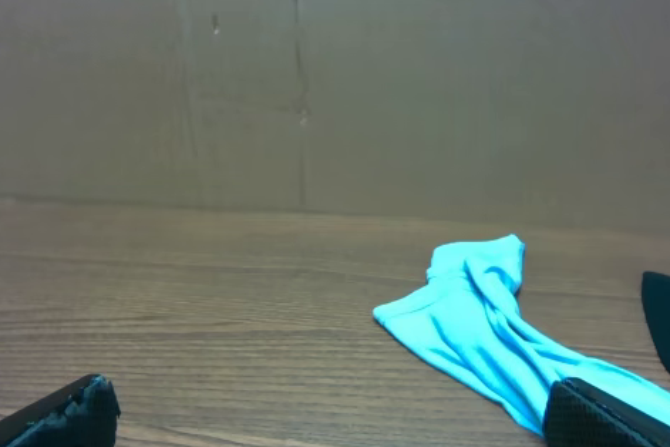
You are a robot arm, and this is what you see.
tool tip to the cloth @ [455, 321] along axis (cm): 25
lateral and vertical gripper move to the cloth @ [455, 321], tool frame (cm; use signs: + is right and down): (10, 16)
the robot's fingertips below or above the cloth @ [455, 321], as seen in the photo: below
